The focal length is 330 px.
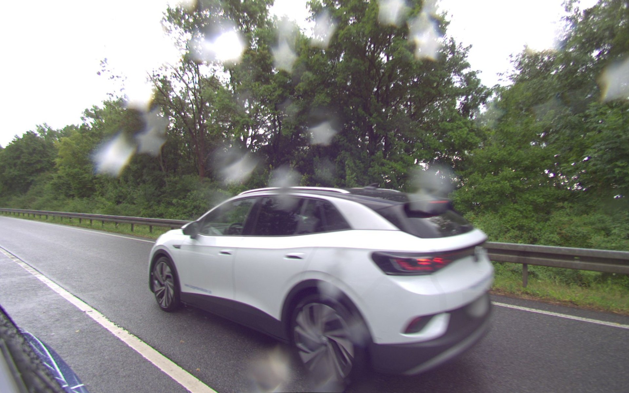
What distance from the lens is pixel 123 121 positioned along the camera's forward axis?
20991mm

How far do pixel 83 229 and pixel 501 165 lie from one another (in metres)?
20.9

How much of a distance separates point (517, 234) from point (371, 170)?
394 inches

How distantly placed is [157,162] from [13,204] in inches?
1183

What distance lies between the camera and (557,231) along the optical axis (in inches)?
71.6

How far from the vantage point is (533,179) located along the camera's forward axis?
9.23 metres

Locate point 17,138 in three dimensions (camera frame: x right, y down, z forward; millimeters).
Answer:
(-40364, -7600, 45090)

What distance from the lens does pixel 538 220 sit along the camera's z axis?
1.82 m

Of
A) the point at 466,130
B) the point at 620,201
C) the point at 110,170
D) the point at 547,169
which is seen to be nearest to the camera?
the point at 620,201

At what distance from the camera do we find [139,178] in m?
24.9

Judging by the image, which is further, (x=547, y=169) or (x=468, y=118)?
(x=468, y=118)

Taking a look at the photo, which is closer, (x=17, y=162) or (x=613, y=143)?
(x=613, y=143)

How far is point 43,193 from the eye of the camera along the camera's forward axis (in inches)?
1451

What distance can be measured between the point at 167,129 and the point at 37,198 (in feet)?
86.1

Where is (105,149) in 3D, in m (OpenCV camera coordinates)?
(-17.02, -3.74, 27.30)

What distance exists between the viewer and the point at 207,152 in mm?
23962

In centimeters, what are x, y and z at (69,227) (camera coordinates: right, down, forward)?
(-1455, 191, 1982)

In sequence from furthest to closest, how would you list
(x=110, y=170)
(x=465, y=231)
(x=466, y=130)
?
(x=110, y=170) > (x=466, y=130) > (x=465, y=231)

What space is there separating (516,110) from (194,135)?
669 inches

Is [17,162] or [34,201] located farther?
[17,162]

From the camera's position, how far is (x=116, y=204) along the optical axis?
25613 mm

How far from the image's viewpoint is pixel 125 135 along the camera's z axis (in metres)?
20.3

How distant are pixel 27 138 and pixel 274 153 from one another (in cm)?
4797
